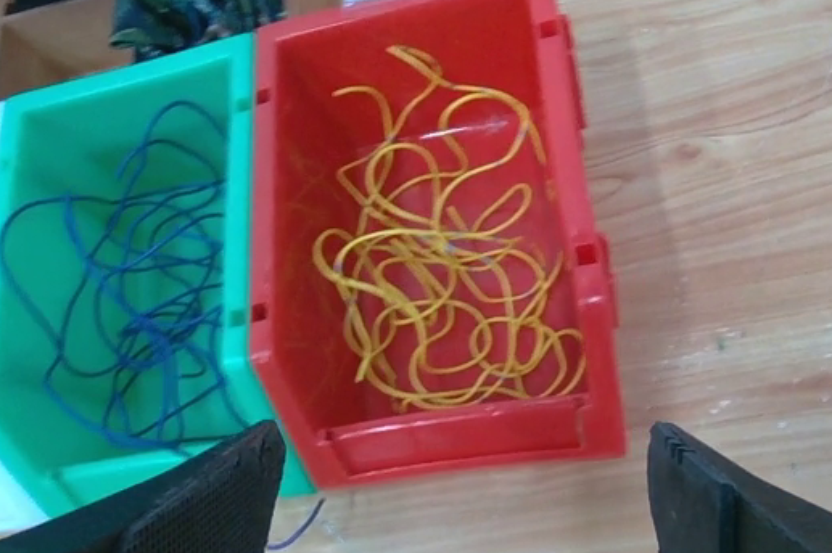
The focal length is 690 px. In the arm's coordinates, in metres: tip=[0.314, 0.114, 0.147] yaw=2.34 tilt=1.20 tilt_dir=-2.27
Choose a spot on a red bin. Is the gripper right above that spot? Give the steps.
Red bin: pixel (483, 18)
Where the gripper would land: (564, 505)
Error right in the picture ≈ -0.016 m
Error up in the picture ≈ 0.177 m
Picture right, in the arm's axes = (cos(yaw), sin(yaw)) = (cos(2.34), sin(2.34)) = (-0.696, 0.718)
Picture up, in the arm's axes = (-sin(yaw), cos(yaw)) = (-0.718, -0.696)
Move = error right × picture right + error up × picture up = -0.016 × (-0.696, 0.718) + 0.177 × (-0.718, -0.696) = (-0.116, -0.135) m
Goal = tip + move = (0.314, 0.114) + (-0.116, -0.135) = (0.198, -0.021) m
Length of the move = √((-0.116)² + (-0.135)²) = 0.178 m
Lined up (within 0.02 m)? 0.178 ≥ 0.02, so no
